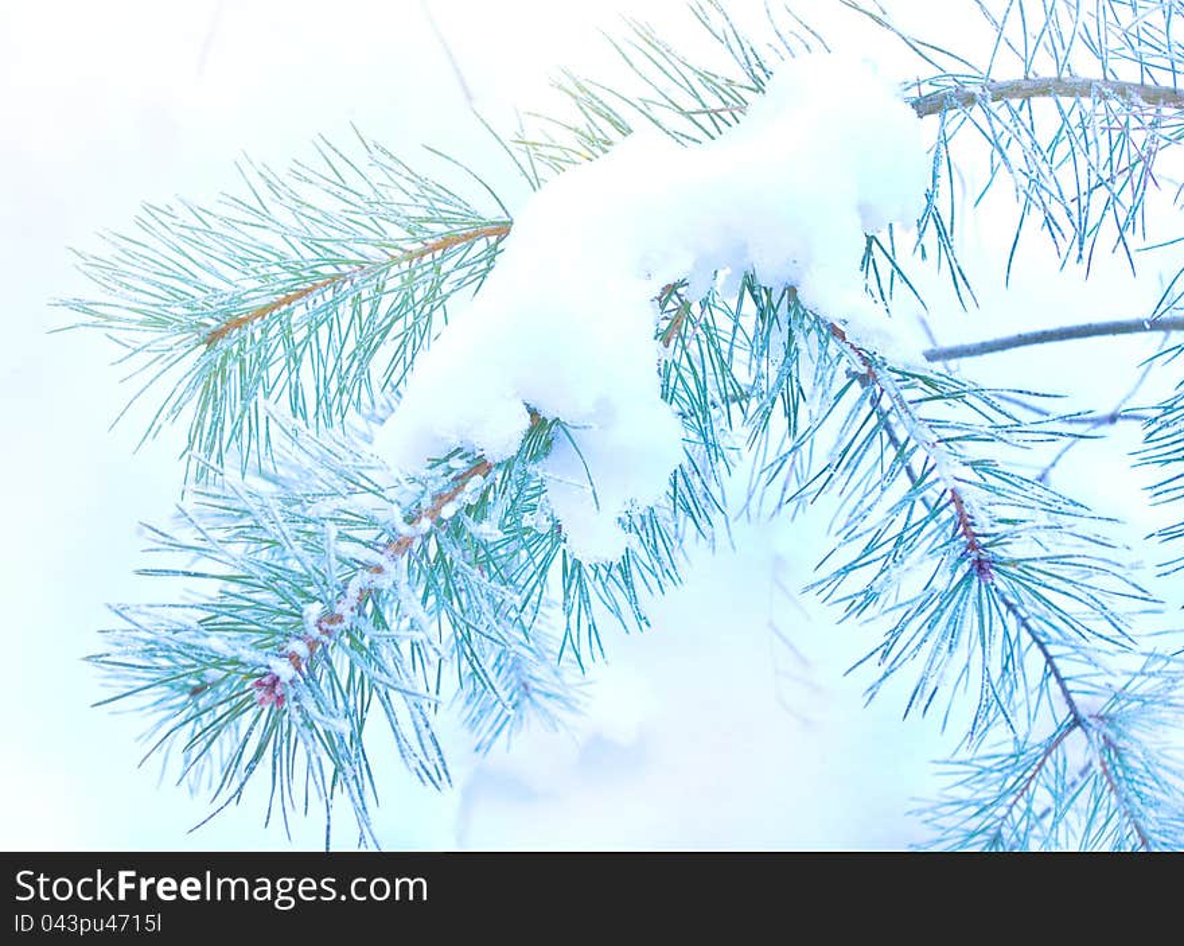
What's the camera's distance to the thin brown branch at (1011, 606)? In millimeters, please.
451 millimeters.
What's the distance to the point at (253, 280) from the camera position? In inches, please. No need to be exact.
22 inches.
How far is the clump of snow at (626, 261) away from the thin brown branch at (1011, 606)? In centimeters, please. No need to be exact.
19 centimeters.
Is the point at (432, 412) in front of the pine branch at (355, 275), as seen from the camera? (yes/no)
Yes.
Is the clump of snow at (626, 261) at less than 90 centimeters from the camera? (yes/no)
Yes.
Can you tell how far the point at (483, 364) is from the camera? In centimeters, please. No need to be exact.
45 centimeters.
